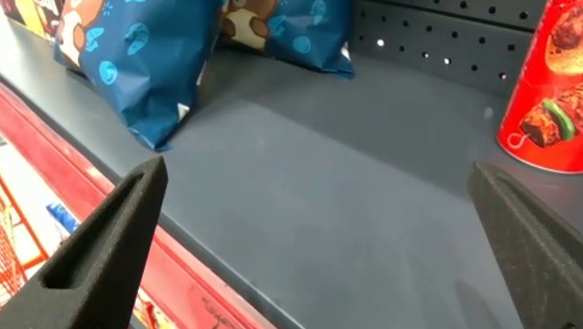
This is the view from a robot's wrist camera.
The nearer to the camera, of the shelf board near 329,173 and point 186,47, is the shelf board near 329,173.
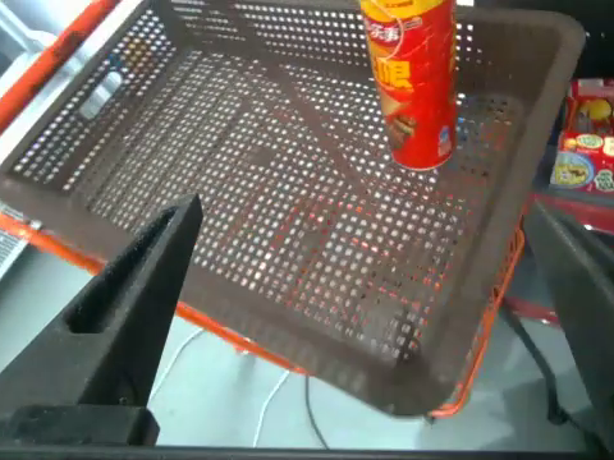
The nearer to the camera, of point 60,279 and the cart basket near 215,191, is the cart basket near 215,191.
